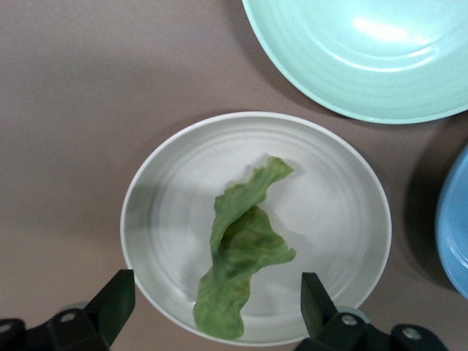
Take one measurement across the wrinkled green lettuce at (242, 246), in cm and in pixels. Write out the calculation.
Real size ≈ 6.3 cm
Opposite edges: (210, 240), (294, 256)
Size in pixels = √((294 - 210)² + (256 - 240)²) = 86 px
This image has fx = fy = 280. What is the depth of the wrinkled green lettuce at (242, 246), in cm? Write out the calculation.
Distance from the camera = focal length · real size / size in pixels = 280 · 6.3 / 86 = 20.5 cm
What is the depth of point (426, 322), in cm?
25.5
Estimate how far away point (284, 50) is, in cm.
16.5
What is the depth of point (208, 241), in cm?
23.1
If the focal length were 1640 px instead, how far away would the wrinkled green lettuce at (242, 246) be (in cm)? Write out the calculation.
Distance from the camera = focal length · real size / size in pixels = 1640 · 6.3 / 86 = 120.1 cm
